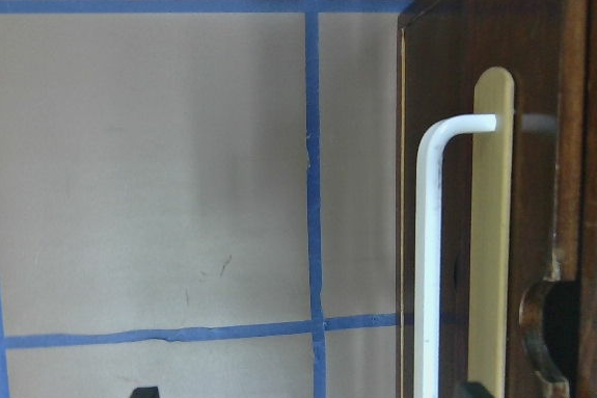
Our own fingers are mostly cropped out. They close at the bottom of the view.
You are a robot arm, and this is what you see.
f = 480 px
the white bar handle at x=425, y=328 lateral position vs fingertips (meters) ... 0.059 right
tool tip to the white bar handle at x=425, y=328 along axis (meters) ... 0.062
